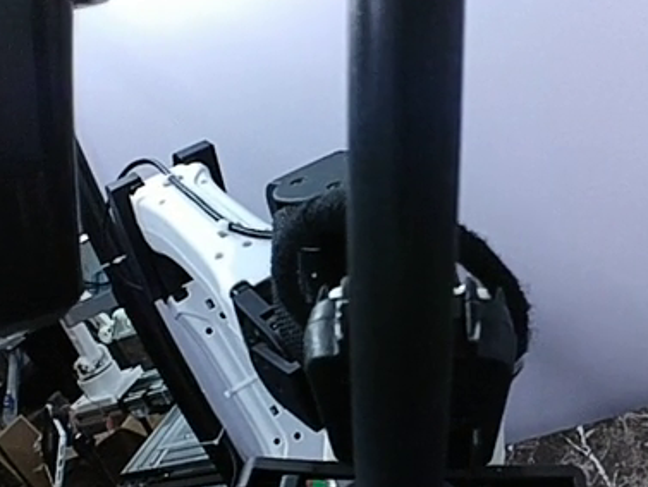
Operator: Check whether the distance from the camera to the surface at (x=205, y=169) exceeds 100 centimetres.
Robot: No.
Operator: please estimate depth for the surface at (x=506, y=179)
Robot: Approx. 59.5 centimetres.
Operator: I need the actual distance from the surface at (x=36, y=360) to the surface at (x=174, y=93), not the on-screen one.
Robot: Approx. 307.5 centimetres.
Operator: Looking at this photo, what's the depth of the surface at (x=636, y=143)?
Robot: Approx. 54.5 centimetres.
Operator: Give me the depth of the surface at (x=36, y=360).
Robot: Approx. 318.1 centimetres.
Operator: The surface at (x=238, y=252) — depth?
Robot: Approx. 33.7 centimetres.
